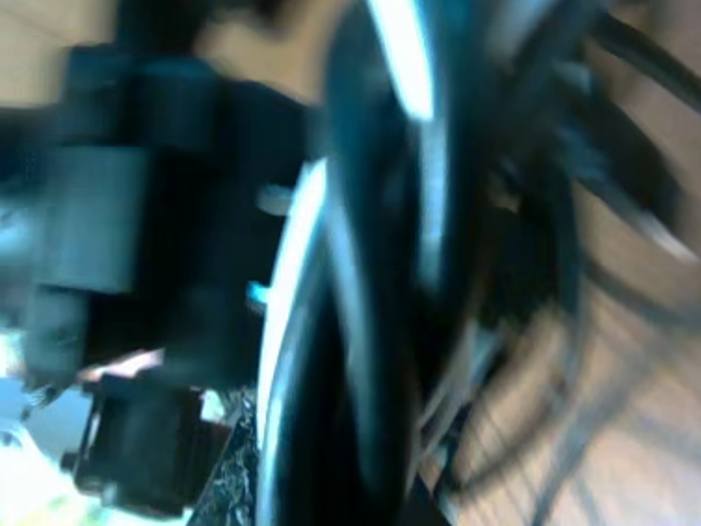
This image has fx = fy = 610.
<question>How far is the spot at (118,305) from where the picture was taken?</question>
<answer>From the lens, the spot at (118,305) is about 11.0 centimetres away.</answer>
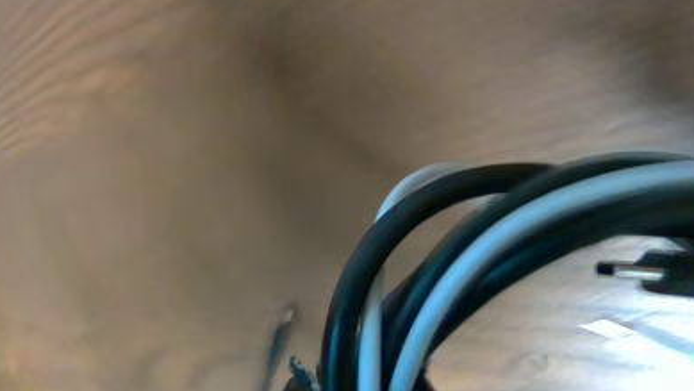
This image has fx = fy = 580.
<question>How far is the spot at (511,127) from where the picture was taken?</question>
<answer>From the lens, the spot at (511,127) is about 18.5 centimetres away.</answer>
